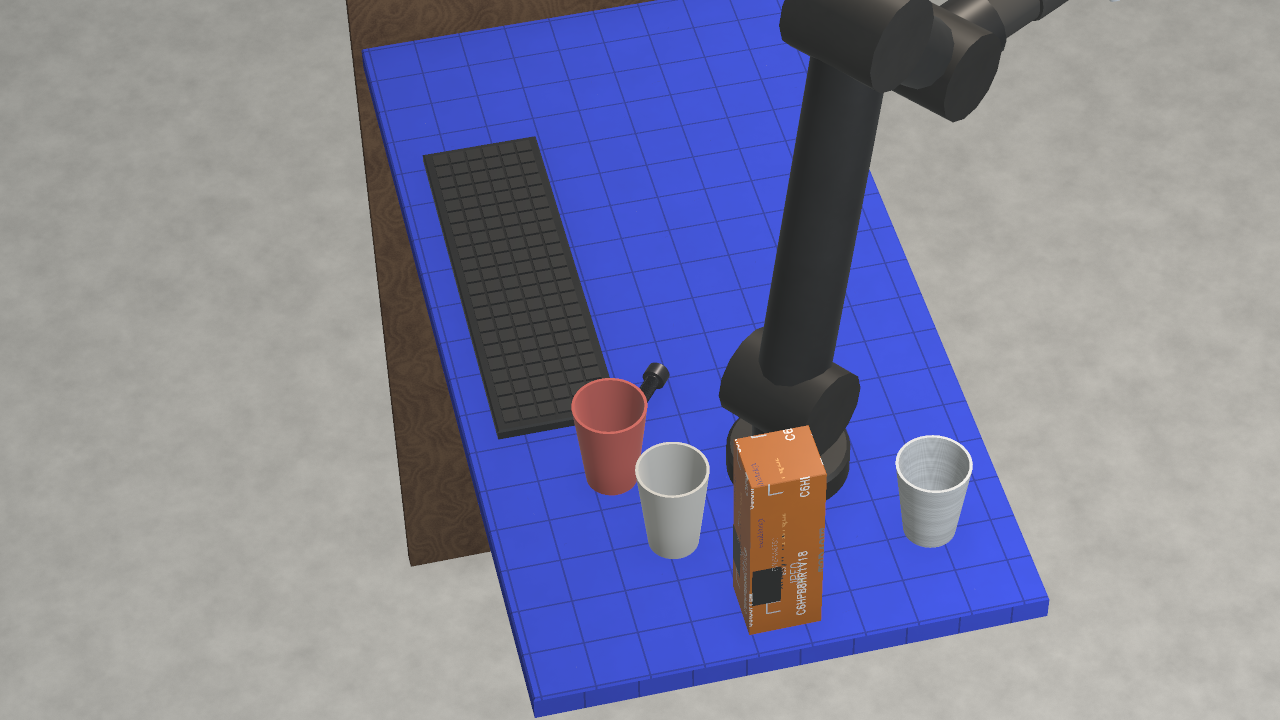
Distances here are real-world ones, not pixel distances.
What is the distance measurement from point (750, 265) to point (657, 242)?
4.25 inches

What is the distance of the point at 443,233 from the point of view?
3.435 m

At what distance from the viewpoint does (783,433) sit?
2.942m

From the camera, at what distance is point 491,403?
128.14 inches

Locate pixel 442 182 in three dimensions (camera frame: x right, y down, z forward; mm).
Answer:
(-220, -198, 3481)

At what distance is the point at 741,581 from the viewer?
3042 mm

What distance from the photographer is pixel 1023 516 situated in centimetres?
439.5

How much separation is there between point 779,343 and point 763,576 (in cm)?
23.2

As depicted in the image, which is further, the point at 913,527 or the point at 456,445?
the point at 456,445

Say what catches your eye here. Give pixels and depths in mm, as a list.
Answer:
- keyboard (516, 283): 3370 mm

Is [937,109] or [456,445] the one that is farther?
[456,445]

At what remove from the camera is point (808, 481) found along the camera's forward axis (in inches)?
114.49

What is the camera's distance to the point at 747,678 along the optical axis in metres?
4.208

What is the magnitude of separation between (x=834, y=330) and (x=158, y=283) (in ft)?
6.330

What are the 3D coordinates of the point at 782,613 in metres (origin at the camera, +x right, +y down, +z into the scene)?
(0.139, 0.247, 3.043)

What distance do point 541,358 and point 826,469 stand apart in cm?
34.4

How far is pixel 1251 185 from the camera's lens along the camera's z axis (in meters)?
4.848

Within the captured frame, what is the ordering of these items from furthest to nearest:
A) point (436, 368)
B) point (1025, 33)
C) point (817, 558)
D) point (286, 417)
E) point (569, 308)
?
1. point (1025, 33)
2. point (286, 417)
3. point (436, 368)
4. point (569, 308)
5. point (817, 558)
